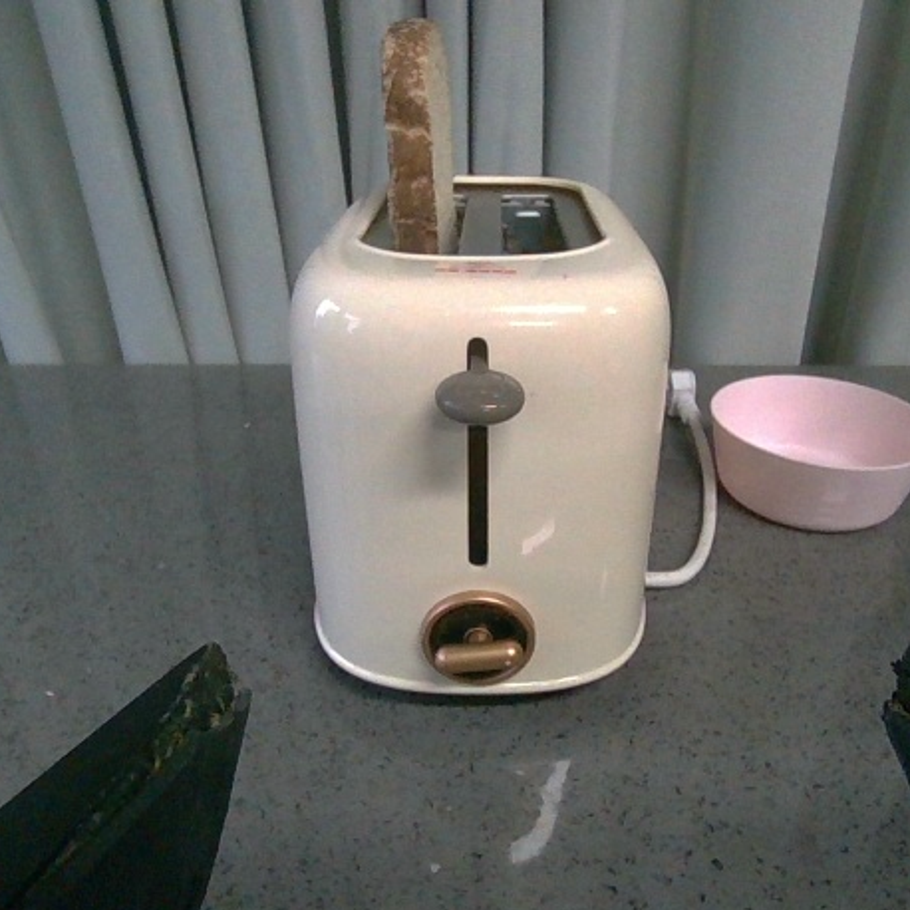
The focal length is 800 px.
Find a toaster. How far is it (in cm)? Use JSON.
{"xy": [477, 386], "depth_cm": 21.0}
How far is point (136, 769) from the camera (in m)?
0.07
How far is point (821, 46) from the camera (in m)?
0.50
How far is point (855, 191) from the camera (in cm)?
58.5
